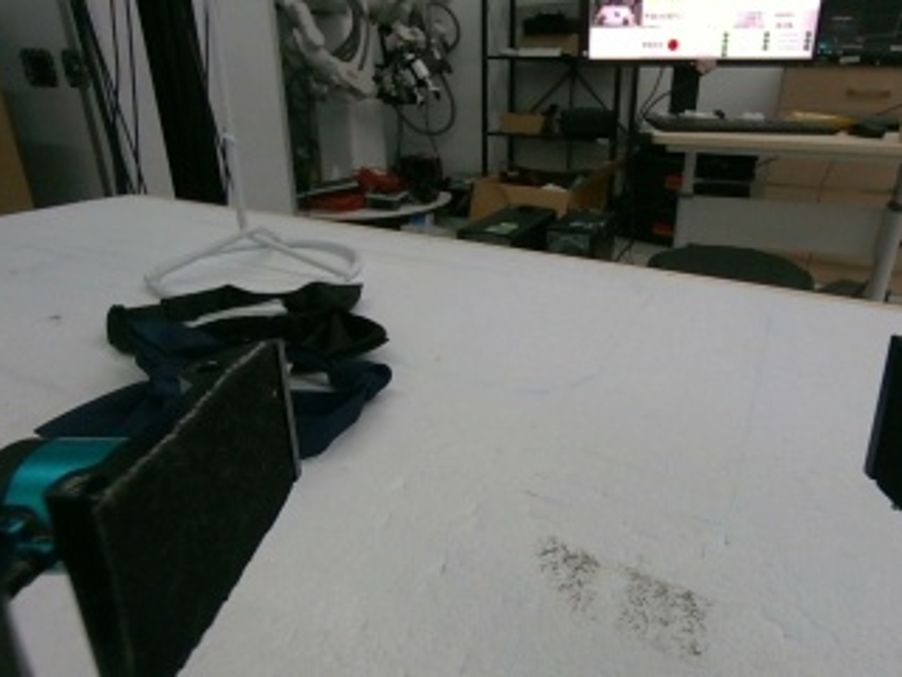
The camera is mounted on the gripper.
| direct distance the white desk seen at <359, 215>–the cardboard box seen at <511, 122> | 91.9 cm |
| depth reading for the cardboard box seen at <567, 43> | 291.3 cm |
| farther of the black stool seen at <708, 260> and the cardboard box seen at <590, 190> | The cardboard box |
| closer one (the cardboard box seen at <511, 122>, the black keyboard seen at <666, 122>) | The black keyboard |
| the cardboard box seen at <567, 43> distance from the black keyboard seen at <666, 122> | 166.8 cm |
